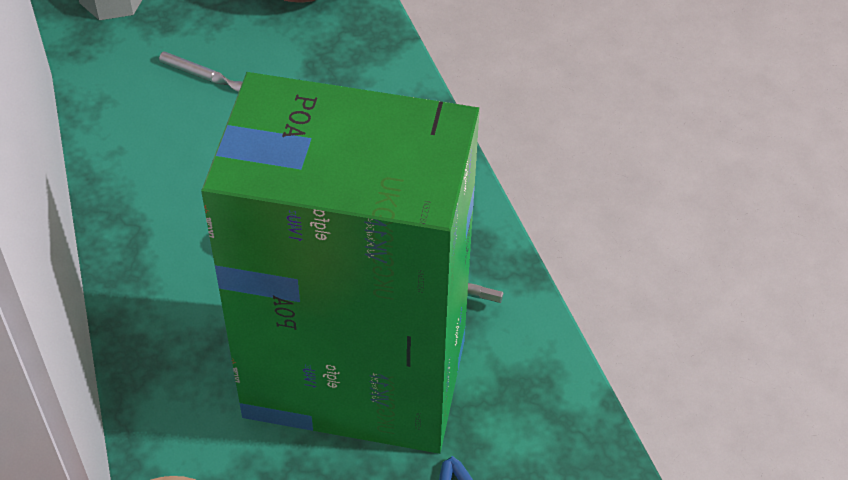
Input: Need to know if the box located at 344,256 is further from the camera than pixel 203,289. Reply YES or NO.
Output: NO
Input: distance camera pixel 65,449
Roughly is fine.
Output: around 48cm
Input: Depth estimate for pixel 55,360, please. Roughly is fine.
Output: around 47cm
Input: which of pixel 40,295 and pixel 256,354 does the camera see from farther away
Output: pixel 256,354
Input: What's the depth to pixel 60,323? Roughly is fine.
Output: around 52cm
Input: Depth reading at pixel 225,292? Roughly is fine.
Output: around 53cm
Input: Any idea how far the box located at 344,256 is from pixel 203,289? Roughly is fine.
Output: around 17cm
